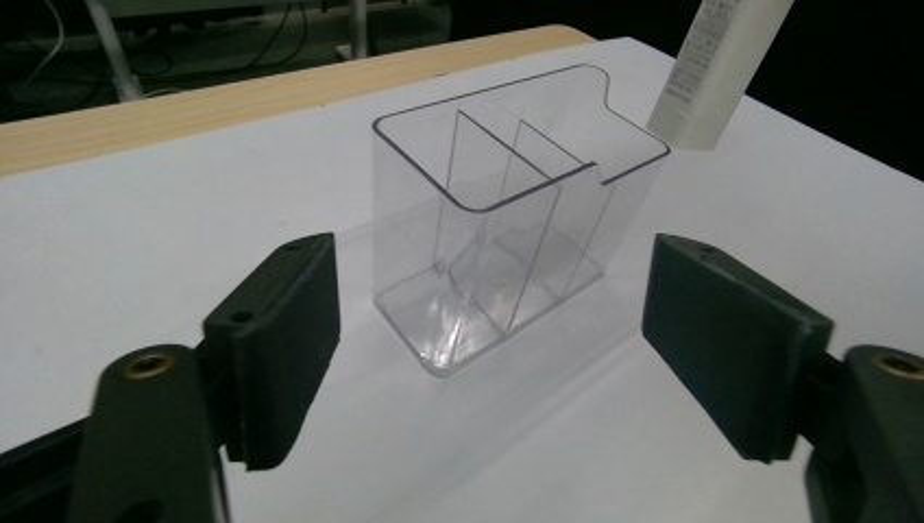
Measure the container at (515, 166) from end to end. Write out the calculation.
True size: about 14.2 cm
Edges: (374, 275), (615, 114)
Size in pixels = sqrt((615 - 374)^2 + (275 - 114)^2) = 290 px
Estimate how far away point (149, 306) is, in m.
0.23
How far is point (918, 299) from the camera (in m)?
0.30
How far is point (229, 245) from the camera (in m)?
0.26
